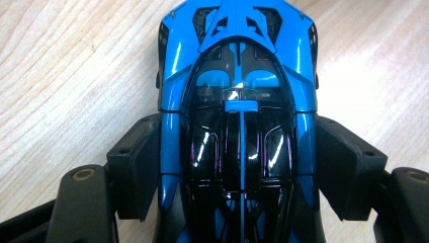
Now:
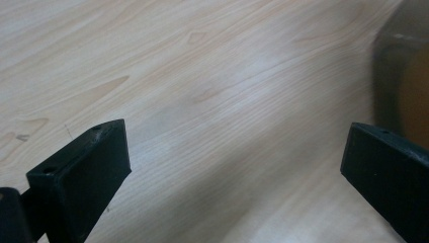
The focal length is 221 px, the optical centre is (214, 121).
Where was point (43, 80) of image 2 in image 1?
out of view
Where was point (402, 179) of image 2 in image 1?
on the gripper
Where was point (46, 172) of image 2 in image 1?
on the gripper
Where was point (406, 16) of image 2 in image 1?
out of view
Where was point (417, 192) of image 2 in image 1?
on the gripper
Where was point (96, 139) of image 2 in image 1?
on the gripper
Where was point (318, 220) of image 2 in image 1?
out of view
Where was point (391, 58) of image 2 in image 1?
out of view
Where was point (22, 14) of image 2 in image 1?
out of view
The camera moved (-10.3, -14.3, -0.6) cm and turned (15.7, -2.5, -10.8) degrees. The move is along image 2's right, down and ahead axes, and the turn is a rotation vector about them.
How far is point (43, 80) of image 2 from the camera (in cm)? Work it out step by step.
Same point in image 1: out of view, so can't triangulate
Depth ~ 19.1 cm
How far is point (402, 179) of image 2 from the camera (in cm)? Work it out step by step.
Same point in image 1: it moves with the camera, so can't triangulate
Depth ~ 6.6 cm
